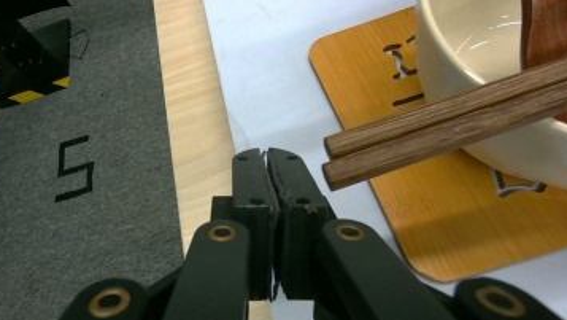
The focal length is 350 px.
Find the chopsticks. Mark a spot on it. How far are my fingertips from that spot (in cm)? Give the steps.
Where the fingertips would meet: pixel (264, 176), depth ≈ 11.4 cm
Chopsticks: pixel (448, 121), depth ≈ 8.8 cm
Forward = object depth - fingertip depth = 8.8 - 11.4 = -2.6 cm
Right of the fingertips ≈ 4.5 cm
Down from the fingertips ≈ -1.6 cm
Straight-line distance = sqrt(forward^2 + right^2 + down^2) = sqrt((-2.6)^2 + 4.5^2 + (-1.6)^2) = 5.4 cm
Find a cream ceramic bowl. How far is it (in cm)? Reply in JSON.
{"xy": [488, 64], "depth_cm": 15.8}
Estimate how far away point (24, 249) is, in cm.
93.2
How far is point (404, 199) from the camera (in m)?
0.152
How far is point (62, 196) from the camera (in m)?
0.983
